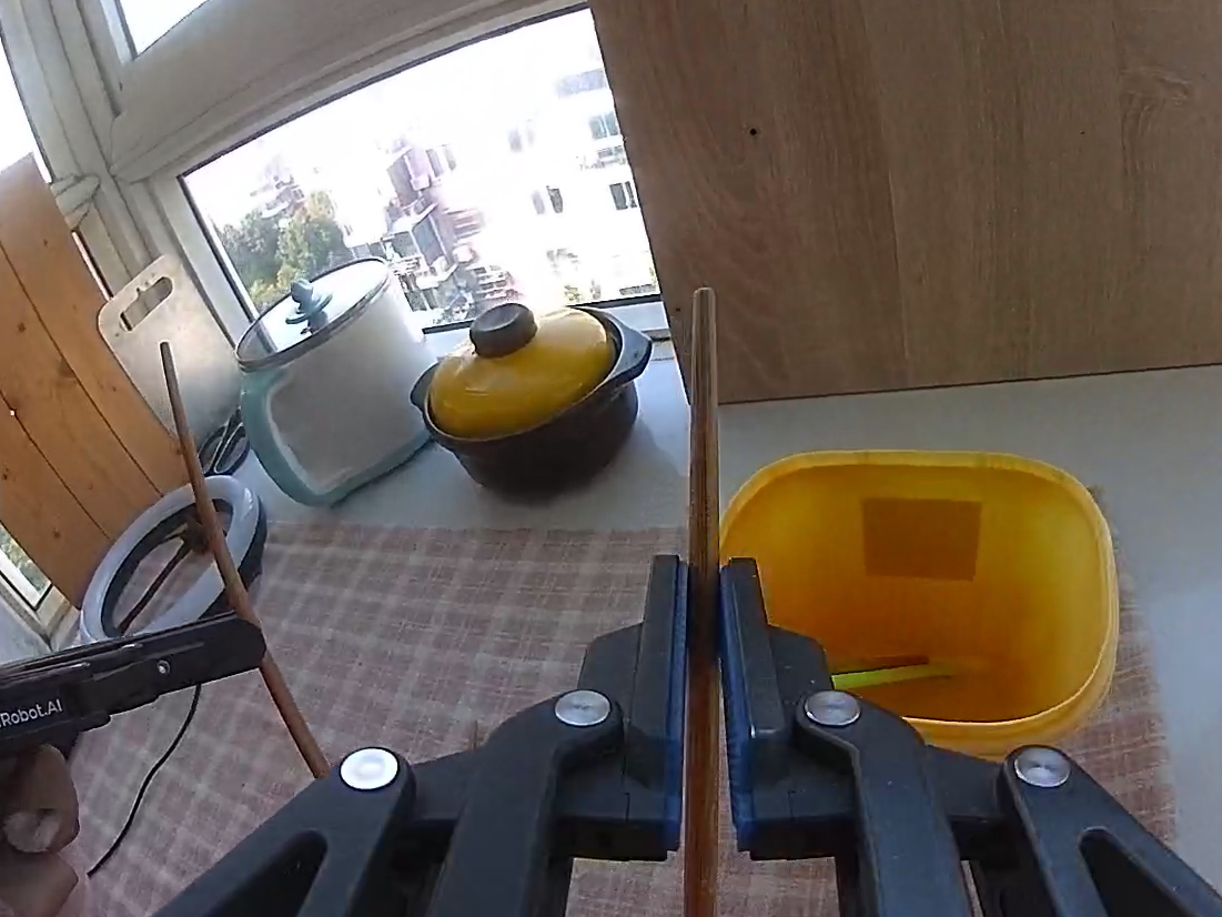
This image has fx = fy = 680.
Suppose a fan blew on the yellow container at column 965, row 563 from the side that faces away from the centre of the picture. Which way would it get pushed, left or right?
[A] right
[B] left
B
Suppose the yellow container at column 965, row 563 gets bumped leftward in the photo. Does that move it toward the centre?
[A] yes
[B] no
A
